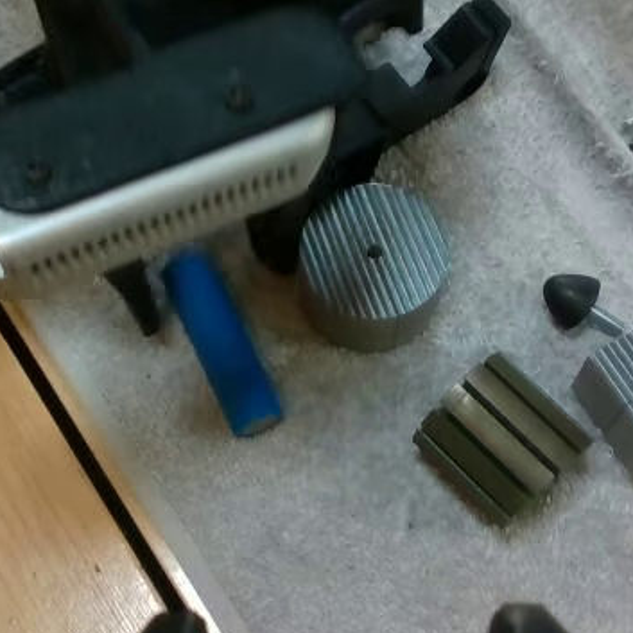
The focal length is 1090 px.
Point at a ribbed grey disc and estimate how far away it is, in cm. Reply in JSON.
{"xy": [373, 248], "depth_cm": 35.6}
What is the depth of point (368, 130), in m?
0.36
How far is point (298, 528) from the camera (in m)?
0.35
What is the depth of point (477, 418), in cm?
33.4
